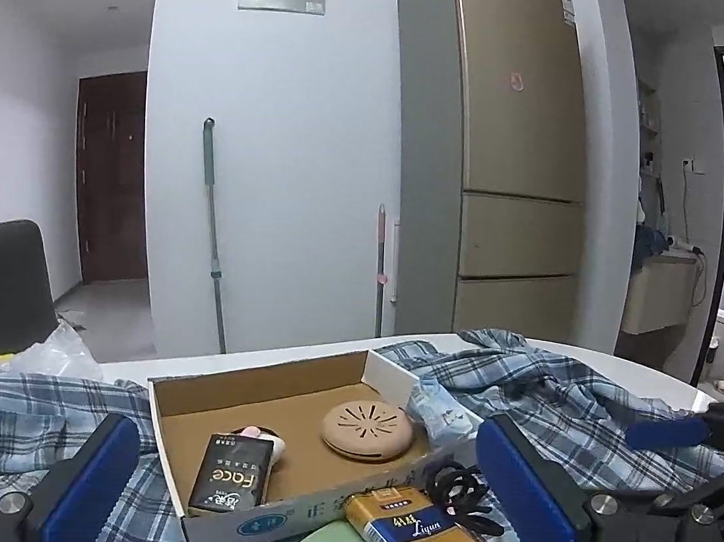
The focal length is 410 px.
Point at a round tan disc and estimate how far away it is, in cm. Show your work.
Pixel: (369, 430)
Edge pixels: (321, 431), (412, 431)
Size in pixels = 412 - 321 = 91 px
Physical size ≈ 7.9 cm
Distance from the camera = focal length × physical size / size in pixels = 410 × 7.9 / 91 = 35.6 cm
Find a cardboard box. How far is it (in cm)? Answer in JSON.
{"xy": [288, 400], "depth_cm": 41.2}
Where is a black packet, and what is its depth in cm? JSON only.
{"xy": [233, 471], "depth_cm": 25.4}
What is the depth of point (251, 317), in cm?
152.1
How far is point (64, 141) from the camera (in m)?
3.13
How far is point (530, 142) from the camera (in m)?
1.03
